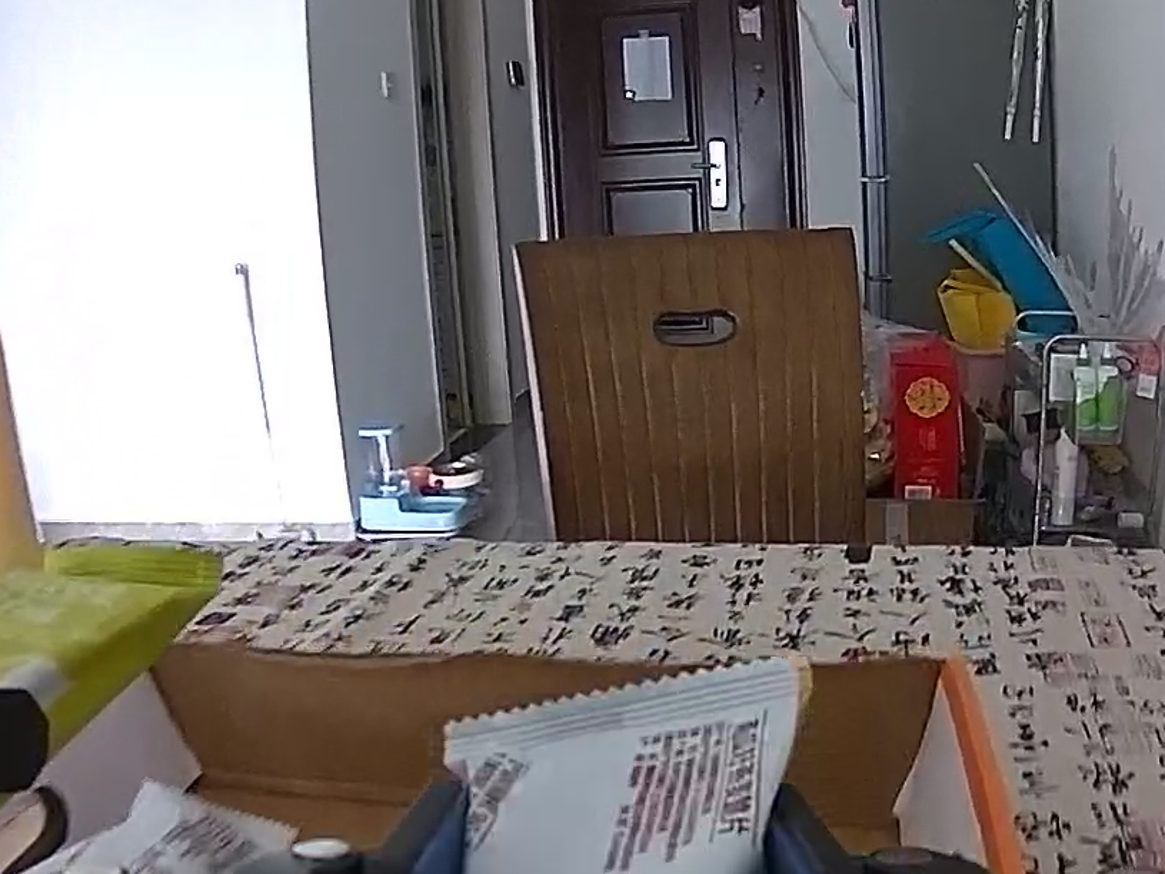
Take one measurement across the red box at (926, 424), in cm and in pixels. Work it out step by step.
Real size ≈ 29.9 cm
Opposite edges: (924, 333), (929, 495)
Size in pixels = √((929 - 924)² + (495 - 333)²) = 162 px
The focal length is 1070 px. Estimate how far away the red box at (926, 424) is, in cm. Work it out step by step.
Distance = focal length × real size / size in pixels = 1070 × 29.9 / 162 = 197.5 cm
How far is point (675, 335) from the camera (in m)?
1.180
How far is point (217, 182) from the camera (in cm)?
263.9
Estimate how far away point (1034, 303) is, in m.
2.402
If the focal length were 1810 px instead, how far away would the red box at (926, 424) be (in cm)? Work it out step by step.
Distance = focal length × real size / size in pixels = 1810 × 29.9 / 162 = 334.1 cm
